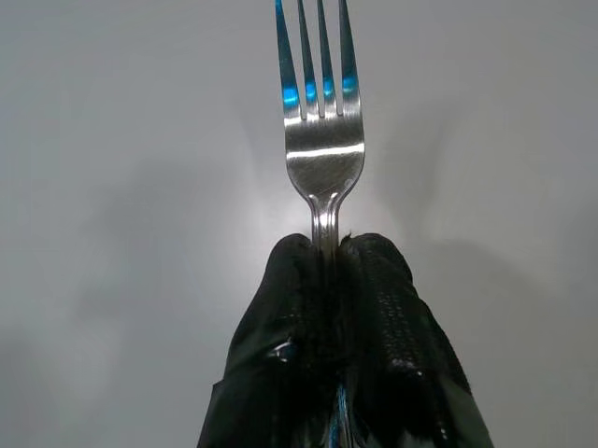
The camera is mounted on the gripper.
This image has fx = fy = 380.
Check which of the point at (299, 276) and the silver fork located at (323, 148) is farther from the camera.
the silver fork located at (323, 148)
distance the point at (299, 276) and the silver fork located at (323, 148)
~43mm
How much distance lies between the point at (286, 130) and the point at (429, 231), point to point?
~77mm
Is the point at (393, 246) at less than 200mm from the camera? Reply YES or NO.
YES
